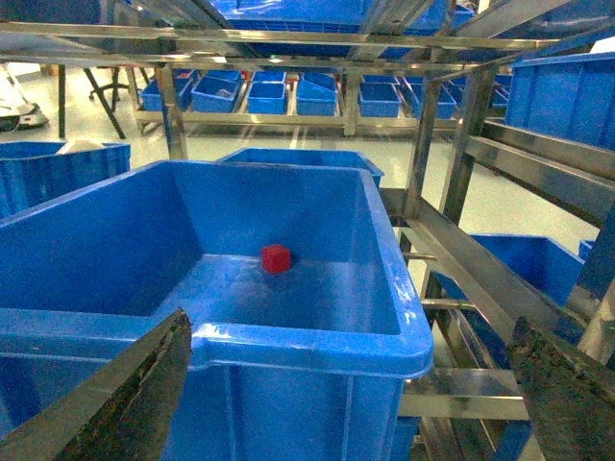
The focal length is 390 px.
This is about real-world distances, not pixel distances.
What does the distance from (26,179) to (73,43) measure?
0.849 feet

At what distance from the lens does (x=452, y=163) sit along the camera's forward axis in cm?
101.6

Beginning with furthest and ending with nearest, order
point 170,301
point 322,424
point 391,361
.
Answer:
1. point 170,301
2. point 322,424
3. point 391,361

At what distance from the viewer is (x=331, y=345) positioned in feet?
0.638

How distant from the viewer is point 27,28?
490 mm

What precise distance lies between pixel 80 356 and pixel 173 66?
876 mm

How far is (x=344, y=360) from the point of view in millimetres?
193

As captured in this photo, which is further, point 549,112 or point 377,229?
point 549,112

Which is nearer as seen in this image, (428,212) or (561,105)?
(561,105)

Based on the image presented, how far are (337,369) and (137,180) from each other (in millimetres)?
480

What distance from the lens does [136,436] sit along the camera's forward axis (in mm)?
73

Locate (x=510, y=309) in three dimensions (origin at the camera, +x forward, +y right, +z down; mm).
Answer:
(566, 284, 107)

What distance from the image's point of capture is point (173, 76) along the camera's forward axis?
0.940 m

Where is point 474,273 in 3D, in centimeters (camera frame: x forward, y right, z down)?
(70.1, 28.5, 6.6)

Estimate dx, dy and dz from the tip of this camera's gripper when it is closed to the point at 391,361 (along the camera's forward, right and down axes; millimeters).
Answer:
(90, 28, 39)

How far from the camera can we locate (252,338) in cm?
19.7

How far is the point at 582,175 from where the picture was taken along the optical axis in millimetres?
562

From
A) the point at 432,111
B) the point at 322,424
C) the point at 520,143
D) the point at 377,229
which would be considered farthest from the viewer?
the point at 432,111

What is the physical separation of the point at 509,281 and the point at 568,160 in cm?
23.4

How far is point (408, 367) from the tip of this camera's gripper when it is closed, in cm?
10.8

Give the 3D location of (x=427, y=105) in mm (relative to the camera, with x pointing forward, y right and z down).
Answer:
(963, 273, -331)

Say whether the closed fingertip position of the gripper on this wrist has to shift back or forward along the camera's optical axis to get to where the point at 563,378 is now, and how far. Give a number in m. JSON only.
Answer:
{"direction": "back", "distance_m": 0.021}

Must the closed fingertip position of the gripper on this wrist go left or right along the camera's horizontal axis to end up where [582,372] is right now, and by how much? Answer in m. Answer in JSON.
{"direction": "right", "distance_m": 0.046}

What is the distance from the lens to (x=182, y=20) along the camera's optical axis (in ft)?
1.478

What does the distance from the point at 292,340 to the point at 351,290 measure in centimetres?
39.9

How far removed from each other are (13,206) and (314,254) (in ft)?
1.850

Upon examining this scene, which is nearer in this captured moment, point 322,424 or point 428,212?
point 322,424
